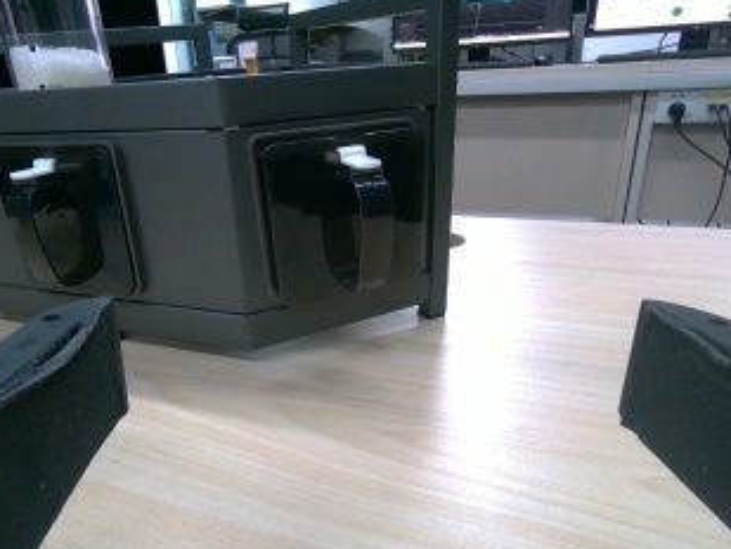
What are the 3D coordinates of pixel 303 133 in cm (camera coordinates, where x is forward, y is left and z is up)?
(17.2, 2.1, 4.7)

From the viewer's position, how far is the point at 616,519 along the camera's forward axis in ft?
0.44

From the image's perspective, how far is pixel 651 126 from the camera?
164.0 centimetres

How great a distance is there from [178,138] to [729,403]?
0.16 meters

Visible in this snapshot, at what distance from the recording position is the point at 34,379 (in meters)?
0.06

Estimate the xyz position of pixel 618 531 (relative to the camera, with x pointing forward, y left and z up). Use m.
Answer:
(0.131, -0.062, -0.063)

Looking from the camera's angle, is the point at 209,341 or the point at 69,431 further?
the point at 209,341

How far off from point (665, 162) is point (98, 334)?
1896mm

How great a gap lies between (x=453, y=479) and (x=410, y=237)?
0.300 feet

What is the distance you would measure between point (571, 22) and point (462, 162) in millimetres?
706

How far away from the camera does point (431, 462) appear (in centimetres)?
15.2

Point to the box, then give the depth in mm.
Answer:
(214,207), 173 mm

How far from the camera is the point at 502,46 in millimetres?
2040

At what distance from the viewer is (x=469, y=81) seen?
5.620 ft

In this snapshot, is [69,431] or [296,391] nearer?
[69,431]

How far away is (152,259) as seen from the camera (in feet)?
0.64

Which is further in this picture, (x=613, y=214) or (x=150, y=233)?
(x=613, y=214)

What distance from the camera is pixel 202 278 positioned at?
18.9 centimetres
